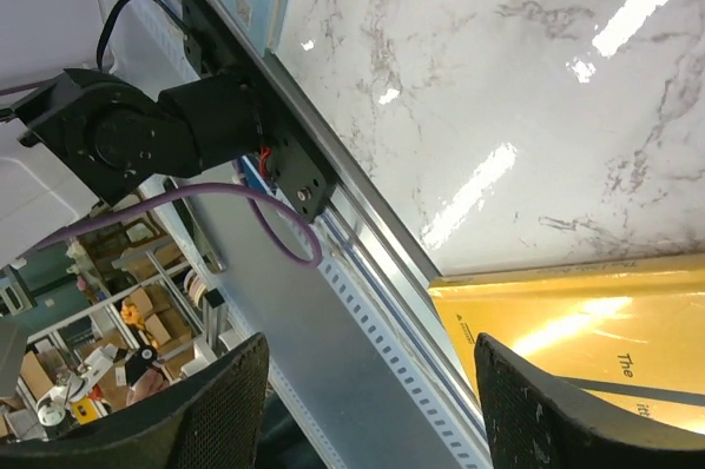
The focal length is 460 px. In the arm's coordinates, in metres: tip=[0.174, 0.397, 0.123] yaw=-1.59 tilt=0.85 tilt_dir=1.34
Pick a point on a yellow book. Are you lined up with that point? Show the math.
Yellow book: at (637, 338)
Spot straight below the gripper: (560, 211)
Error right in the image: about 0.053 m
Error up in the image: about -0.030 m
Image right, in the arm's axes = (cos(yaw), sin(yaw)) = (cos(-1.59), sin(-1.59)) = (-0.019, -1.000)
Image up, in the arm's axes = (-sin(yaw), cos(yaw)) = (1.000, -0.019)
Move = error right * image right + error up * image up = 0.053 * (-0.019, -1.000) + (-0.030) * (1.000, -0.019) = (-0.031, -0.052) m
Goal = tip + move = (0.174, 0.397) + (-0.031, -0.052) = (0.143, 0.345) m
Length of the move = sqrt((-0.031)^2 + (-0.052)^2) = 0.061 m
Lined up (within 0.02 m)? 0.061 >= 0.02, so no
